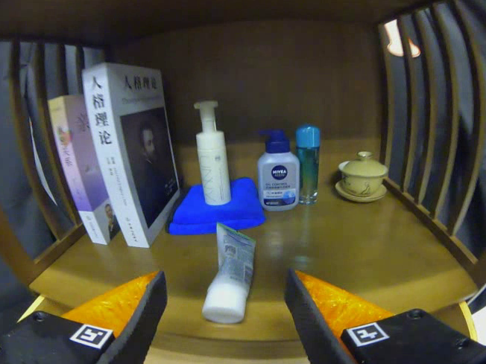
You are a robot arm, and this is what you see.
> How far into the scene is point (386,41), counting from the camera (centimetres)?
roughly 30.2 centimetres
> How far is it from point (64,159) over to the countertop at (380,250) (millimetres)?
roughly 411 millimetres
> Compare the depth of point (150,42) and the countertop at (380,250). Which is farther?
point (150,42)
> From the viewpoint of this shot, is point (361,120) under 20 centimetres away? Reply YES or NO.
NO
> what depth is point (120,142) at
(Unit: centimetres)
roughly 24.6 centimetres
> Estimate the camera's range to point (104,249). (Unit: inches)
roughly 11.3 inches
